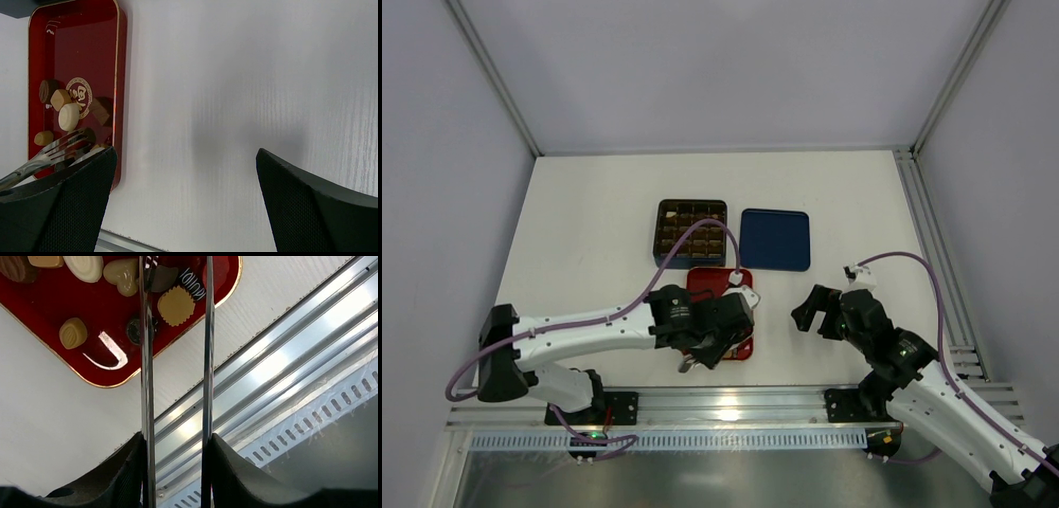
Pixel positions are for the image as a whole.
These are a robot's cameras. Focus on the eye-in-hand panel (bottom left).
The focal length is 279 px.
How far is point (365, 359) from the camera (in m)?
0.262
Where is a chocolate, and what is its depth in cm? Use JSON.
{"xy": [82, 256], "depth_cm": 20.5}
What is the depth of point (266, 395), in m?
0.280
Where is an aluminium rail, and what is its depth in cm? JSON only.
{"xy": [295, 370], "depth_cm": 26.8}
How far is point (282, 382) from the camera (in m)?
0.273
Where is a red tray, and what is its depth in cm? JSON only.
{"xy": [39, 306], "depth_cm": 23.2}
